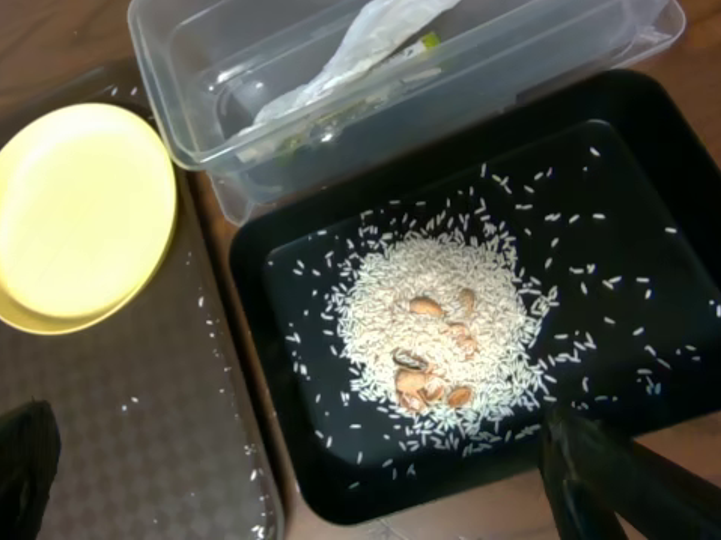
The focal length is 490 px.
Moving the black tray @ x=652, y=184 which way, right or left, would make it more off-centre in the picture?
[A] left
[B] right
B
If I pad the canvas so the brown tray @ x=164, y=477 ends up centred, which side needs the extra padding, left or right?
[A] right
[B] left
B
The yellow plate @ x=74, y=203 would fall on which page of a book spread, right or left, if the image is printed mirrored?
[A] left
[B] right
B
